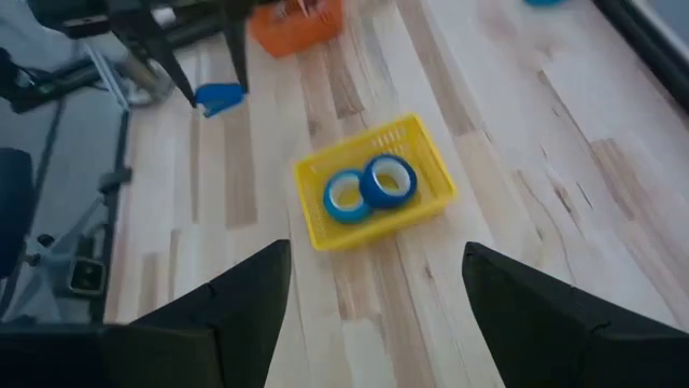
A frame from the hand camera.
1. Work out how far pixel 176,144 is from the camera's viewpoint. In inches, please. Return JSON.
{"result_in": 21.9}
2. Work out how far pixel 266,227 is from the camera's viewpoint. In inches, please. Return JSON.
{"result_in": 17.5}
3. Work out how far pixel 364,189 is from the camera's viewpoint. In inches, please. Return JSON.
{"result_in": 15.0}
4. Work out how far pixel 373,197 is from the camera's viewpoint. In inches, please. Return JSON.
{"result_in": 14.7}
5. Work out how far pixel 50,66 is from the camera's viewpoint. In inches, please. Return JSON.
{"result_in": 28.7}
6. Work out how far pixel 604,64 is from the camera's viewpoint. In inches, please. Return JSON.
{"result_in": 16.0}
